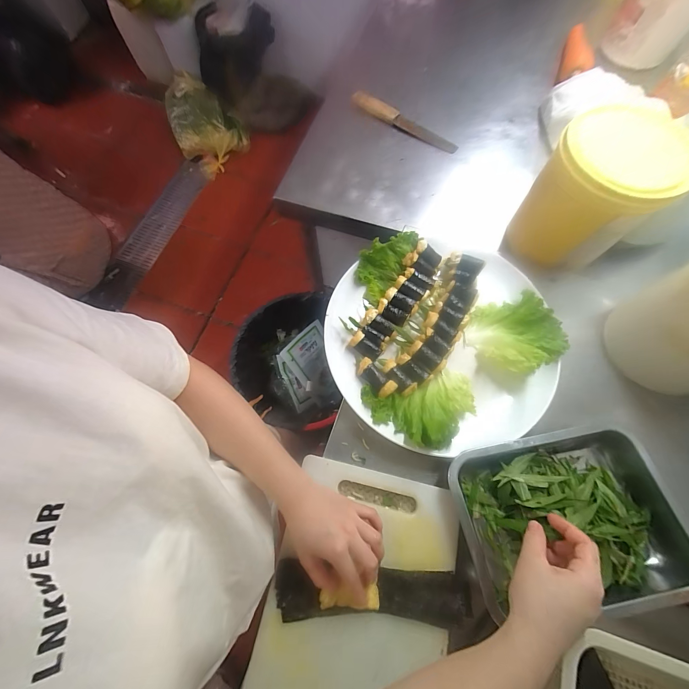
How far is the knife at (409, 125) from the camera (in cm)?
70.4
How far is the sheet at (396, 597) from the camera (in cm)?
36.2
